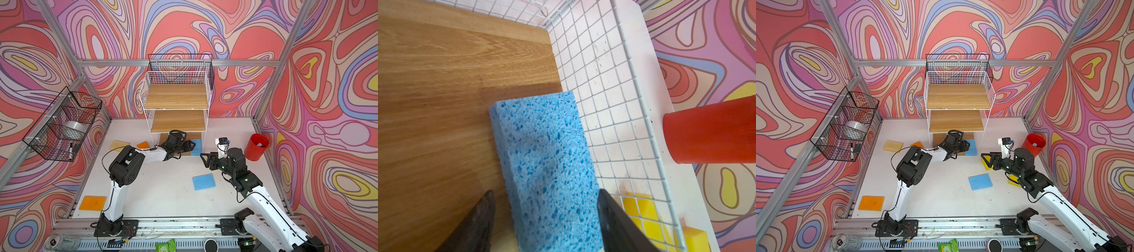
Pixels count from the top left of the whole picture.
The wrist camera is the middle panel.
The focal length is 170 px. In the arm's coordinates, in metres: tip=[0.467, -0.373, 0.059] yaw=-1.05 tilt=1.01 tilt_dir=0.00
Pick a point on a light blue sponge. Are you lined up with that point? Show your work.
Light blue sponge: pixel (546, 160)
Going straight down, the gripper lands at: (533, 199)
Error right in the picture ≈ 0.010 m
Error up in the picture ≈ 0.022 m
Picture right, in the arm's axes = (cos(yaw), sin(yaw)) = (cos(-1.05), sin(-1.05)) = (0.498, -0.867)
Picture up, in the arm's axes = (-sin(yaw), cos(yaw)) = (0.867, 0.498)
Move = error right · picture right + error up · picture up = 0.010 · (0.498, -0.867) + 0.022 · (0.867, 0.498) = (0.024, 0.002) m
New position = tip + move = (0.467, -0.373) + (0.024, 0.002) = (0.491, -0.371) m
Length of the move = √(0.024² + 0.002²) = 0.024 m
Lined up (within 0.02 m)? 0.024 ≥ 0.02, so no
